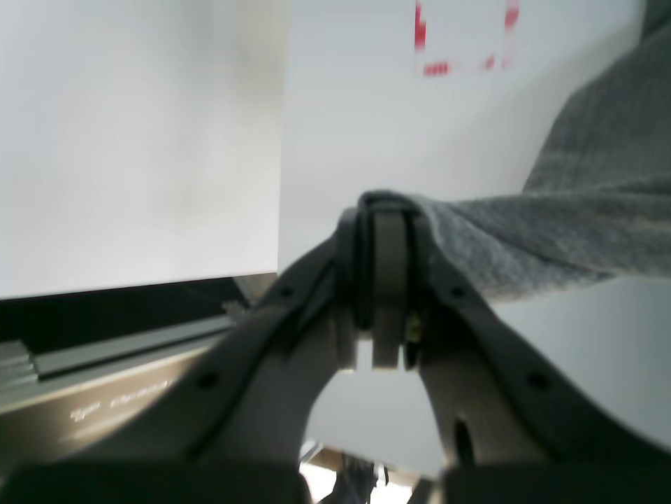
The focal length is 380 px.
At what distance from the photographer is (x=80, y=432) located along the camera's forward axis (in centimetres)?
116.4

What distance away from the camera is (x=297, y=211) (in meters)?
0.392

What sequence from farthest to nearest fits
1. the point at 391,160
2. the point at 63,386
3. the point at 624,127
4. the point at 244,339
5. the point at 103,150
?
the point at 63,386
the point at 103,150
the point at 391,160
the point at 624,127
the point at 244,339

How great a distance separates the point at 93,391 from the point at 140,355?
0.429 feet

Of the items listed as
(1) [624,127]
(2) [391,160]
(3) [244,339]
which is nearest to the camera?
(3) [244,339]

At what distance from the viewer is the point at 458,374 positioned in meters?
0.076

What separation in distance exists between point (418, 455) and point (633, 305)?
8.11 inches

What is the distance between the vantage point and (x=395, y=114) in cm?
33.1

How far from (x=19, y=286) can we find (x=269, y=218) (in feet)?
1.114

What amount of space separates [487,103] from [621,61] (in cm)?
8.9

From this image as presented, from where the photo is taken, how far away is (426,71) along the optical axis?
0.315 metres

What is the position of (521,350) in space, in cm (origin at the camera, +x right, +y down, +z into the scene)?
(3.3, 1.8, 6.4)

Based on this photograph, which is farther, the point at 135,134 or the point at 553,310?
the point at 135,134

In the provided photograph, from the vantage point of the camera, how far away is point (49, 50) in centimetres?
42.6

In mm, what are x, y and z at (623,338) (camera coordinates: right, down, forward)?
(190, 57, 229)

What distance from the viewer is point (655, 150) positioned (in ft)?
0.703

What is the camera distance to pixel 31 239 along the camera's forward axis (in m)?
0.443

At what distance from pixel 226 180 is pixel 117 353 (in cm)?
68.9

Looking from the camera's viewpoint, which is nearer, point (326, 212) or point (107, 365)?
point (326, 212)

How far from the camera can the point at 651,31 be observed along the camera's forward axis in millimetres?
224

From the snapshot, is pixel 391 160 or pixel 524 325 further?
pixel 391 160

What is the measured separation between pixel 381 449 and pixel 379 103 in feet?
1.018

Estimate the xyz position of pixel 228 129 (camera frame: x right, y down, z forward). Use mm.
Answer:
(-157, -182, 591)
